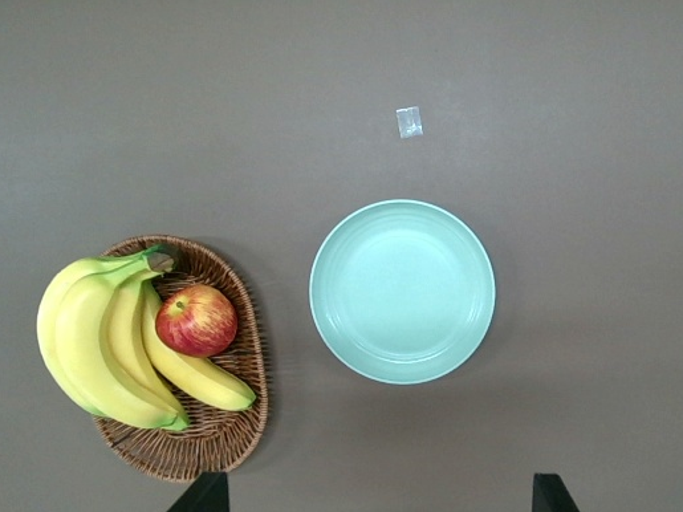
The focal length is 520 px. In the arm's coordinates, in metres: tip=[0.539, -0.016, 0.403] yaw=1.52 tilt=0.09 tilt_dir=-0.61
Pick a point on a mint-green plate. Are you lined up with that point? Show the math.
Mint-green plate: at (403, 291)
Spot straight below the gripper: (424, 284)
Error right in the picture ≈ -0.023 m
Error up in the picture ≈ -0.007 m
Picture right, in the arm's axes = (cos(yaw), sin(yaw)) = (cos(1.52), sin(1.52)) = (0.051, 0.999)
Picture up, in the arm's axes = (-sin(yaw), cos(yaw)) = (-0.999, 0.051)
Move = error right × picture right + error up × picture up = -0.023 × (0.051, 0.999) + (-0.007) × (-0.999, 0.051) = (0.006, -0.023) m
New position = tip + move = (0.539, -0.016) + (0.006, -0.023) = (0.545, -0.039) m
Distance to move = √(0.006² + (-0.023)²) = 0.024 m
Lined up (within 0.02 m)? 0.024 ≥ 0.02, so no
